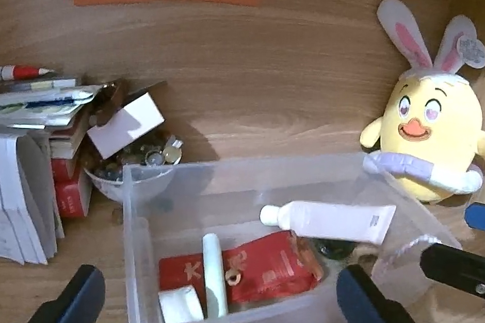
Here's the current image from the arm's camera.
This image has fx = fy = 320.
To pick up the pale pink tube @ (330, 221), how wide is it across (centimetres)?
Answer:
3.0 centimetres, roughly.
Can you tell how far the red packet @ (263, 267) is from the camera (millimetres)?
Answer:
Around 253 millimetres.
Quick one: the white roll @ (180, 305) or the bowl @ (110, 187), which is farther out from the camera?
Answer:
Looks like the bowl.
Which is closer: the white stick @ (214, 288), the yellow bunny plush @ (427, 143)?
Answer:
The white stick sits closer.
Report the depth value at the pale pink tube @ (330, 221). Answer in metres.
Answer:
Close to 0.250 metres.
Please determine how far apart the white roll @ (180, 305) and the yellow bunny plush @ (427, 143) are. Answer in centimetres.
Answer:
33.1 centimetres or so.
